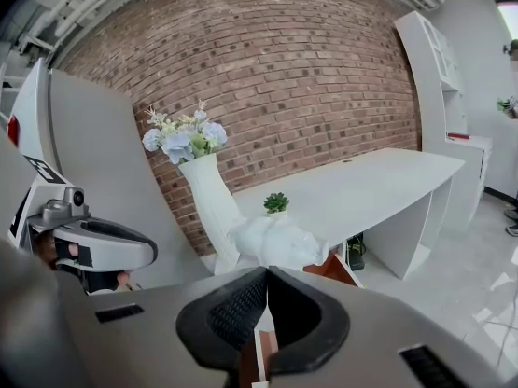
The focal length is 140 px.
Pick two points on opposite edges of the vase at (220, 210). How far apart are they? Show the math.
Actual size ≈ 8.3 cm
Edge pixels: (200, 219), (237, 204)
Apparent size = √((237 - 200)² + (219 - 204)²) = 40 px
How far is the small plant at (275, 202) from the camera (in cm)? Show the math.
Actual size ≈ 6.8 cm
Edge pixels: (263, 205), (288, 200)
Apparent size = √((288 - 263)² + (205 - 200)²) = 25 px
Depth = focal length · actual size / apparent size = 140 · 6.8 / 25 = 38.1 cm
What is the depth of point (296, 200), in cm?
52.2
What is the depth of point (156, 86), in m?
0.558
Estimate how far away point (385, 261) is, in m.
0.802
